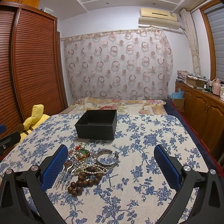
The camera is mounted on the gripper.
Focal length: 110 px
Estimate, in the real 3D scene, the distance from the spot at pixel (x=164, y=35) to the blue-flowered bench at (x=146, y=146).
236.1 cm
The spot at pixel (x=178, y=106) and the blue-flowered bench at (x=146, y=146): which one is nearer to the camera?
The blue-flowered bench at (x=146, y=146)
does the spot at pixel (x=137, y=65) sit further than 100 cm away from the lens
True or false?
True
Is the spot at pixel (x=80, y=128) more than 77 cm from where the picture was taken? True or false?
False
For this image, determine the depth of the spot at pixel (x=164, y=35).
158.2 cm
What distance is the spot at pixel (x=49, y=175) from the camera at?
6.2 cm
distance camera the spot at pixel (x=39, y=123)
64.5 cm
How far is the spot at pixel (x=105, y=117) from where the picture was taken?
44.3 cm
